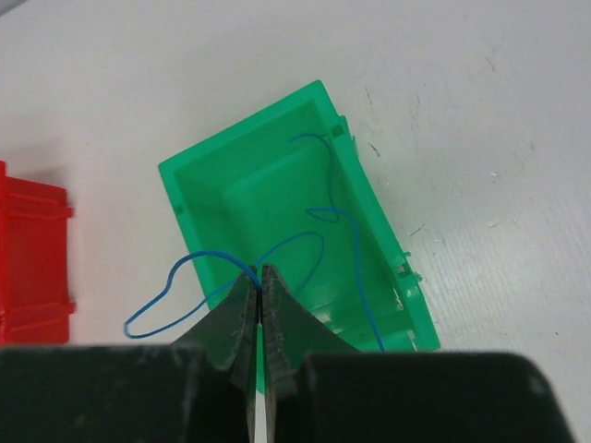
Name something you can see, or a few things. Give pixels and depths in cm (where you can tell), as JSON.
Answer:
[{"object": "thin blue cable", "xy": [167, 288]}, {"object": "green bin", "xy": [259, 198], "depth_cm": 32.5}]

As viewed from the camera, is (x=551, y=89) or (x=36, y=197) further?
(x=36, y=197)

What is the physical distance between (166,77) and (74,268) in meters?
0.198

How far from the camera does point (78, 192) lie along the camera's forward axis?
0.365 meters

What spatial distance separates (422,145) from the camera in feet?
0.999

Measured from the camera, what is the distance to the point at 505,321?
0.926 ft

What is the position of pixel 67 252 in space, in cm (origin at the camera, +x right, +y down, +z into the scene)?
(-21.6, 2.9, 36.0)

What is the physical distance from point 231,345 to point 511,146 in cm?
28.2

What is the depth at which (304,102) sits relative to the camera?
0.800 feet

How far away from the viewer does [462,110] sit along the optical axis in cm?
30.1

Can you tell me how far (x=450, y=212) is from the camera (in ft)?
0.972

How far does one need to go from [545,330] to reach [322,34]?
0.895 feet

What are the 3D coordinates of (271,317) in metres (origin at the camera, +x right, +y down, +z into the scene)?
(-0.006, 0.023, 0.094)

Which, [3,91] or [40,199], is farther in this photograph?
[3,91]

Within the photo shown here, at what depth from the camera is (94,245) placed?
1.167ft

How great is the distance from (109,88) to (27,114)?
0.101m

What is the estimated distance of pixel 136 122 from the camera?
0.358 m

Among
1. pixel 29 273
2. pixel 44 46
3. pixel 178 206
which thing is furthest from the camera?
pixel 44 46
